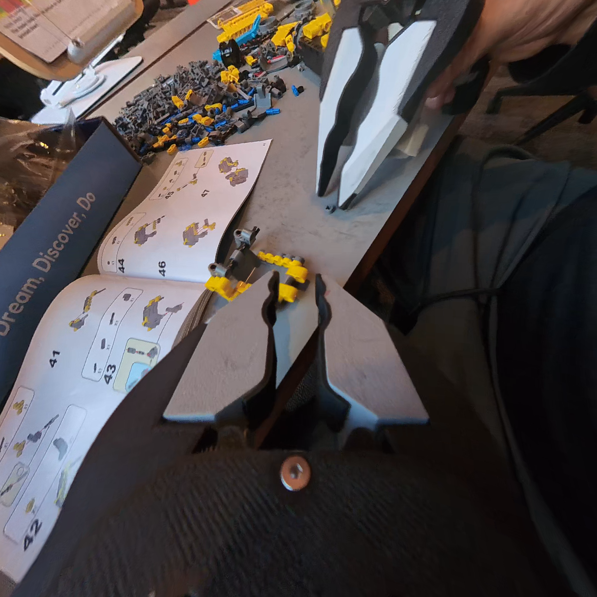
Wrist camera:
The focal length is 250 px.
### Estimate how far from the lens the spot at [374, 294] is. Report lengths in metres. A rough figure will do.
0.52 metres

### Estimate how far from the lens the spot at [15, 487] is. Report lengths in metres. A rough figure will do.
0.16 metres

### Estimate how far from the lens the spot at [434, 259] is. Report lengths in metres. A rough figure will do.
0.26 metres

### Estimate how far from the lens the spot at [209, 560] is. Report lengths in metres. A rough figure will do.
0.04 metres

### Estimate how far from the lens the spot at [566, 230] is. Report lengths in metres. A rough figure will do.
0.18 metres

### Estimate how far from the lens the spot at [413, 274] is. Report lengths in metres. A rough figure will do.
0.30 metres

